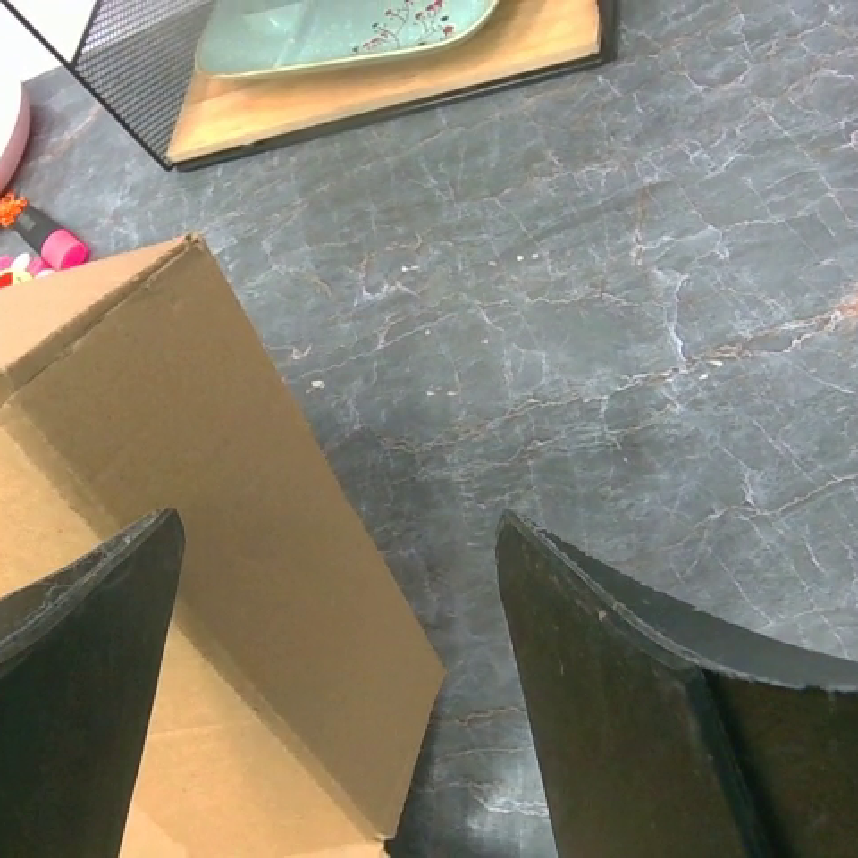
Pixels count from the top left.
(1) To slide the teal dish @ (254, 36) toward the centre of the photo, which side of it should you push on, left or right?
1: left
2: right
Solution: 1
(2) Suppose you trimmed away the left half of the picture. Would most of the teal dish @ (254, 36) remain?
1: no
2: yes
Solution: 1
